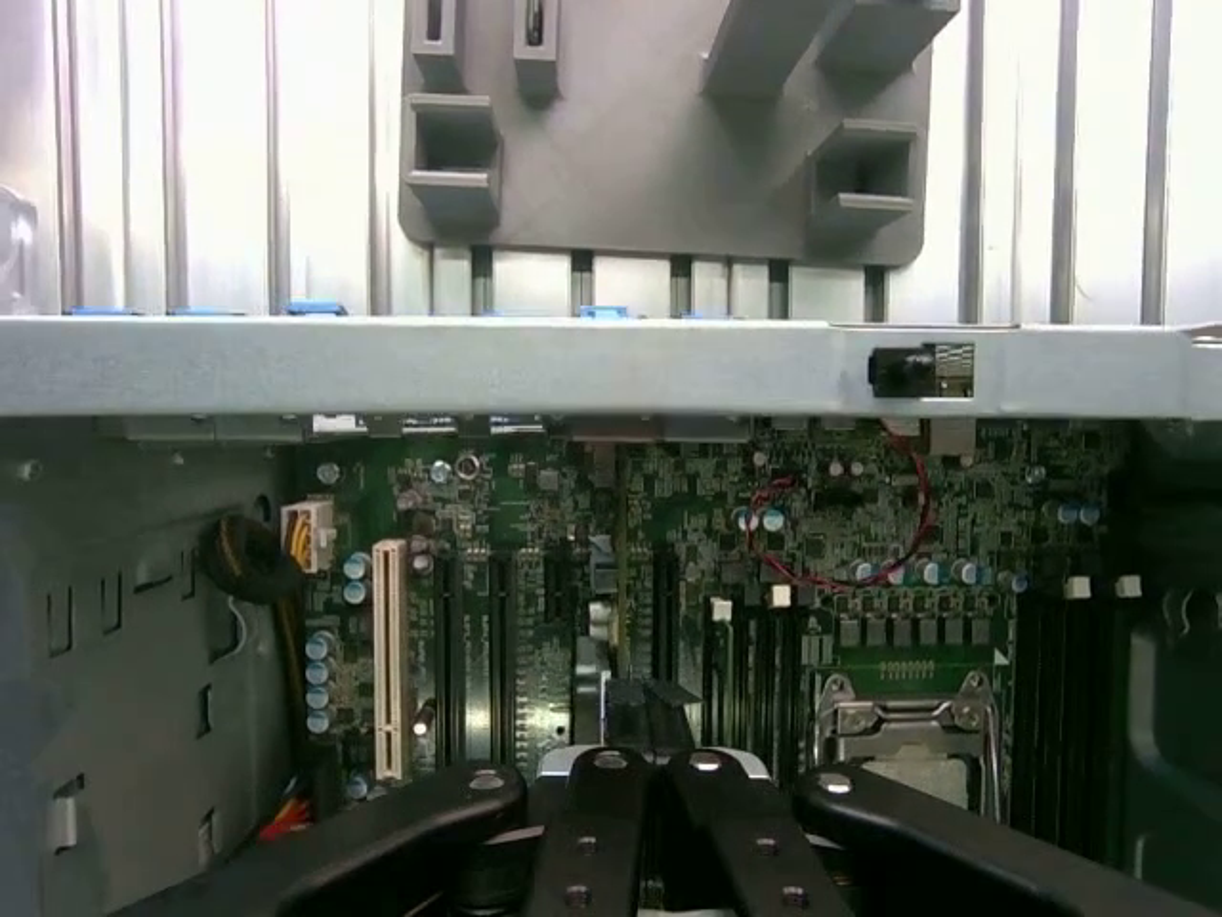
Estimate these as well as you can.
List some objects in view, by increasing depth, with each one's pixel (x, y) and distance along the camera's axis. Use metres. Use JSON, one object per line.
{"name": "silver metal bar", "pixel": [48, 365], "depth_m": 0.127}
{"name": "black cable bundle", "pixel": [245, 558], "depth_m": 0.220}
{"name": "beige connector slot", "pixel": [390, 556], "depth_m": 0.270}
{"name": "red wire", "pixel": [779, 486], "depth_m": 0.280}
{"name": "black memory slot", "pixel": [449, 658], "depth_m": 0.281}
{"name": "black memory slot", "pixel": [503, 581], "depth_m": 0.283}
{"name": "black memory slot", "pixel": [665, 616], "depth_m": 0.284}
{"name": "black memory slot", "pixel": [739, 637], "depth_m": 0.285}
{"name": "black memory slot", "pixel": [787, 623], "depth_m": 0.285}
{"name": "green circuit board", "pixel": [692, 564], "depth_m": 0.286}
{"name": "black memory slot", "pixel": [713, 692], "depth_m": 0.287}
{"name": "black memory slot", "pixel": [764, 738], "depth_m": 0.289}
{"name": "silver metal bar", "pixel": [69, 253], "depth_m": 0.291}
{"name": "black memory slot", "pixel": [1026, 688], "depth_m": 0.293}
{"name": "gray plastic tray", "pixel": [739, 128], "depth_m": 0.295}
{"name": "silver metal bar", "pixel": [970, 277], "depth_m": 0.309}
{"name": "silver metal bar", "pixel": [1062, 291], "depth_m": 0.311}
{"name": "silver metal bar", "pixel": [1154, 260], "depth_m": 0.312}

